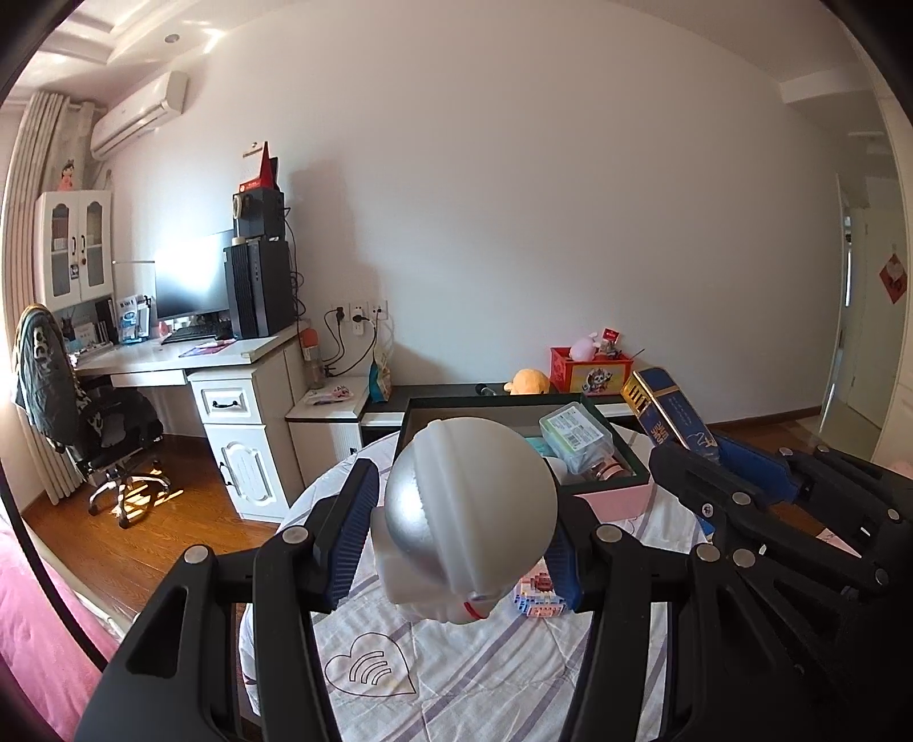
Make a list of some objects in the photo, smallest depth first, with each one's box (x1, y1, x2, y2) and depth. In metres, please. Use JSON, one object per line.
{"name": "small colorful box", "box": [513, 559, 566, 618], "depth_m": 0.234}
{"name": "clear plastic package", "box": [540, 402, 615, 475], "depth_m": 0.374}
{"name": "black computer tower", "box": [224, 237, 296, 339], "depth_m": 1.112}
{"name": "computer monitor", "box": [155, 230, 234, 320], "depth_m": 1.260}
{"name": "orange plush toy", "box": [504, 369, 550, 395], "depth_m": 1.307}
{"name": "small colorful box", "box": [550, 347, 633, 396], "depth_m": 1.375}

